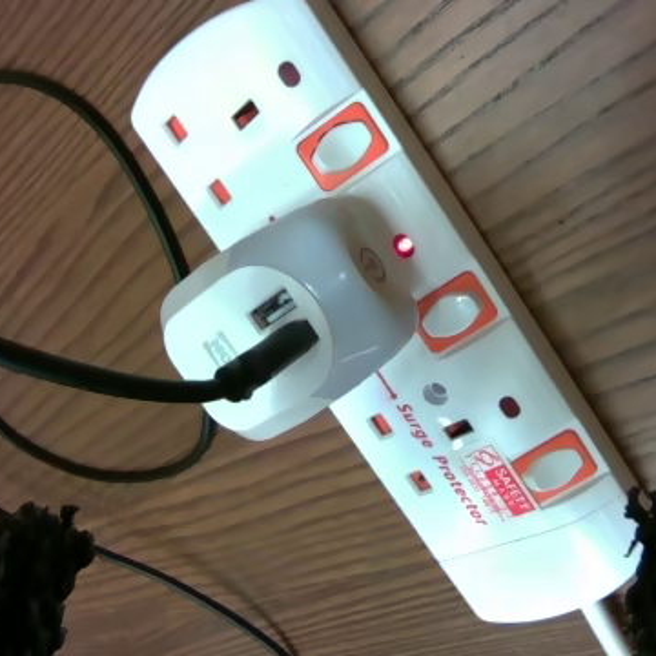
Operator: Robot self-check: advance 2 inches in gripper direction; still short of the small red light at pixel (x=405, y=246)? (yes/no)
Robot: yes
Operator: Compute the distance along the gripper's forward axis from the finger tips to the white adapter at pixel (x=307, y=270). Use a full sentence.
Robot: The along-axis distance from the fingertips to the white adapter at pixel (x=307, y=270) works out to 5.8 centimetres.
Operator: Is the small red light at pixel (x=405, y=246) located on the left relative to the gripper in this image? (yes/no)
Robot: no
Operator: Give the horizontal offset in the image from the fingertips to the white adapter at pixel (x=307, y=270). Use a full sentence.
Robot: Taken left-right from the claw, the white adapter at pixel (x=307, y=270) is located 1.3 centimetres left.
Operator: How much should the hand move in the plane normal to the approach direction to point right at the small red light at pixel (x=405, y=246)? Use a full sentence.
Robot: The alignment correction needed for the small red light at pixel (x=405, y=246) in the gripper frame is 1.2 centimetres right and 2.4 centimetres up.
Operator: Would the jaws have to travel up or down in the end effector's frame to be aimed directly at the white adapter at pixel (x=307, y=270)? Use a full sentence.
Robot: In the tool frame, pointing straight at the white adapter at pixel (x=307, y=270) requires the gripper to move up.
